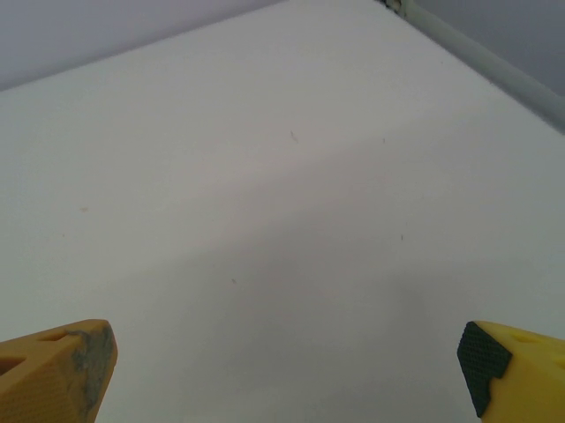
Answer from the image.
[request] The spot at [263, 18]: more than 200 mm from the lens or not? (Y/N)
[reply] Y
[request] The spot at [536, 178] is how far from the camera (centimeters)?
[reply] 20.0 cm
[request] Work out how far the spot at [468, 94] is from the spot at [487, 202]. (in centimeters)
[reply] 10.3 cm
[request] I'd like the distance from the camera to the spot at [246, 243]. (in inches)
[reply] 8.0 in
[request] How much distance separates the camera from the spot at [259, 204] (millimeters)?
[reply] 221 mm
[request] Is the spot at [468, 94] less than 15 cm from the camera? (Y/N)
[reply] N
